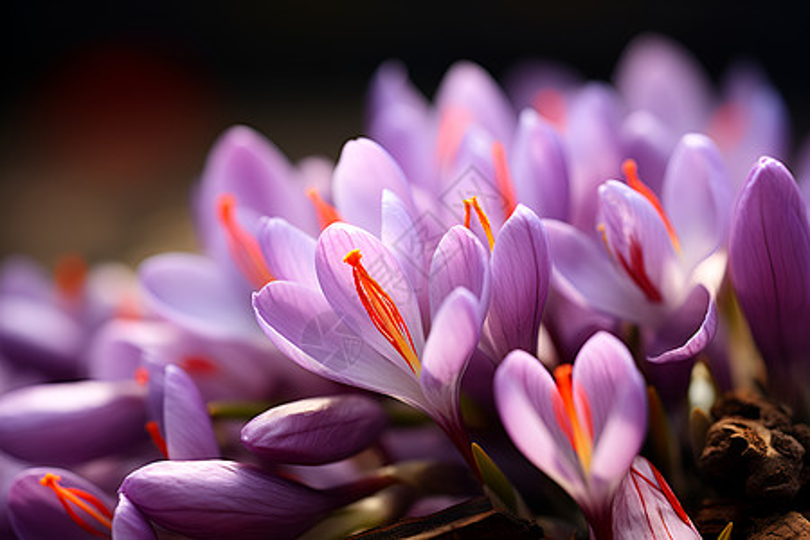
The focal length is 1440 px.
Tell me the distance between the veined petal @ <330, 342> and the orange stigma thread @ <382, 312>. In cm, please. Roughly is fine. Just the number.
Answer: 1
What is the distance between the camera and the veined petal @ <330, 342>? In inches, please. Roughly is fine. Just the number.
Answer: 10
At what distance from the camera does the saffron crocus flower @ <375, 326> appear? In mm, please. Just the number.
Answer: 256
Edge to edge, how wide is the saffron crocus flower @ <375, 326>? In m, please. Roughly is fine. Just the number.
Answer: 0.04
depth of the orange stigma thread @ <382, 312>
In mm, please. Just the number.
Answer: 253
